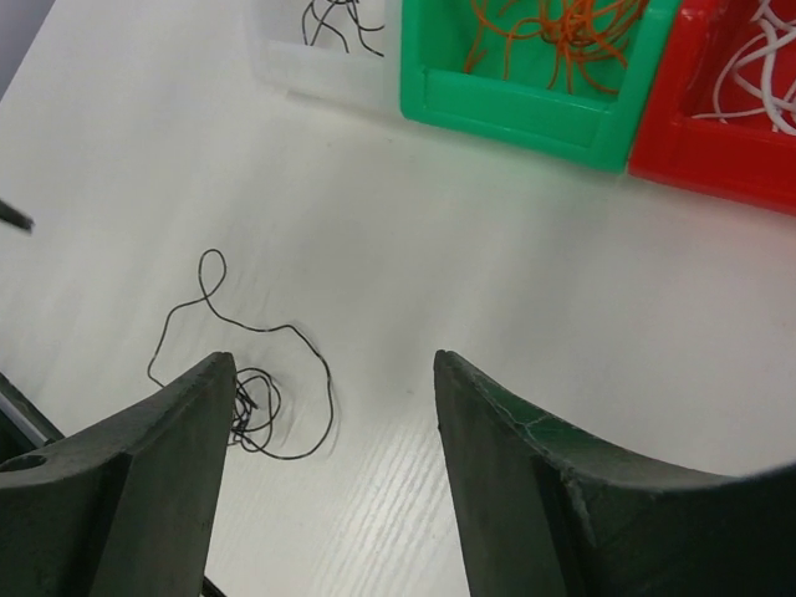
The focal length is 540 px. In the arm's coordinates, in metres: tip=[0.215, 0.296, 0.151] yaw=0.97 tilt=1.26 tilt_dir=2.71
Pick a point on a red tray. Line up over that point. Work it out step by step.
Red tray: at (795, 174)
Spot straight below the gripper: (463, 416)
Offset right in the picture ≈ 0.142 m
Offset up in the picture ≈ 0.076 m
Picture right, in the arm's axes = (cos(yaw), sin(yaw)) = (cos(0.97), sin(0.97)) = (0.565, 0.825)
Picture up, in the arm's axes = (-sin(yaw), cos(yaw)) = (-0.825, 0.565)
Move = offset right × picture right + offset up × picture up = 0.142 × (0.565, 0.825) + 0.076 × (-0.825, 0.565) = (0.018, 0.160) m
Goal = tip + move = (0.215, 0.296) + (0.018, 0.160) = (0.233, 0.456) m
Distance to move = √(0.018² + 0.160²) = 0.161 m
Lined up before moving (within 0.02 m)? 0.161 ≥ 0.02, so no
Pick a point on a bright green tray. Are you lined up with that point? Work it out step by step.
Bright green tray: at (575, 124)
Spot straight below the gripper: (463, 416)
Offset right in the picture ≈ 0.071 m
Offset up in the picture ≈ 0.120 m
Picture right, in the arm's axes = (cos(yaw), sin(yaw)) = (cos(0.97), sin(0.97)) = (0.565, 0.825)
Picture up, in the arm's axes = (-sin(yaw), cos(yaw)) = (-0.825, 0.565)
Move = offset right × picture right + offset up × picture up = 0.071 × (0.565, 0.825) + 0.120 × (-0.825, 0.565) = (-0.059, 0.126) m
Goal = tip + move = (0.215, 0.296) + (-0.059, 0.126) = (0.156, 0.422) m
Distance to move = √((-0.059)² + 0.126²) = 0.139 m
Lined up (within 0.02 m)? 0.139 ≥ 0.02, so no
